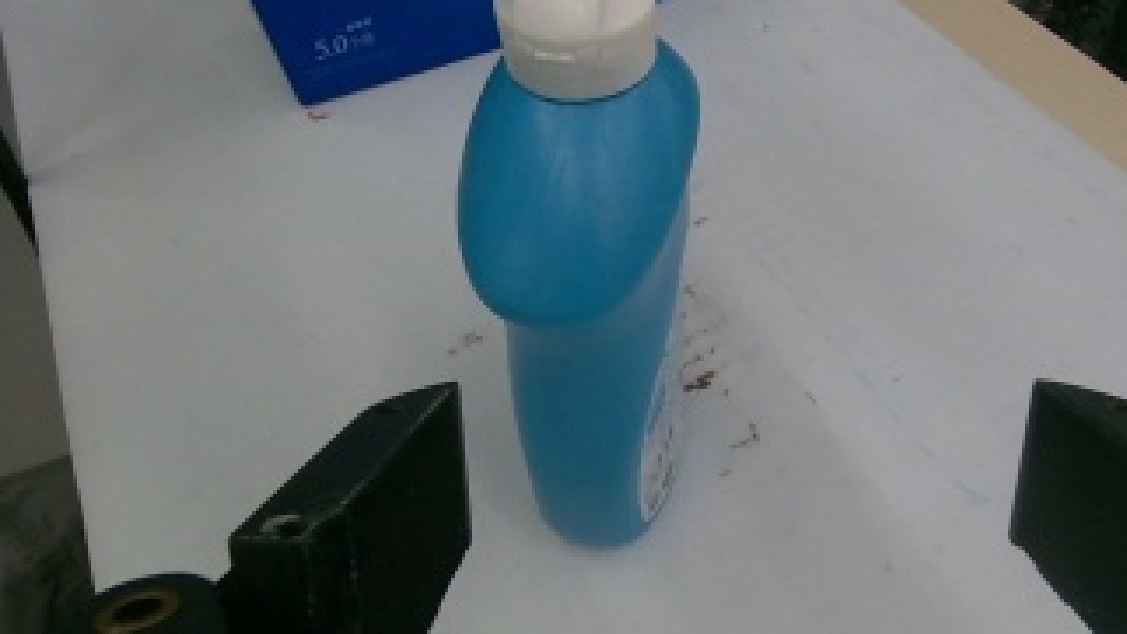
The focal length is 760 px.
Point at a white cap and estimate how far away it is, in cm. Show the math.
Position in the image: (575, 8)
Edge pixels: (502, 33), (652, 33)
Size in the image = 652 - 502 = 150 px
Actual size ~ 3.0 cm
Depth = focal length * actual size / size in the image = 760 * 3.0 / 150 = 15.2 cm
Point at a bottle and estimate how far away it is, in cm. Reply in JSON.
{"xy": [582, 138], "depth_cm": 15.6}
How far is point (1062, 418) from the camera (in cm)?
9.2
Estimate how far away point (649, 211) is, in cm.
16.2
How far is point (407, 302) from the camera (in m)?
0.35
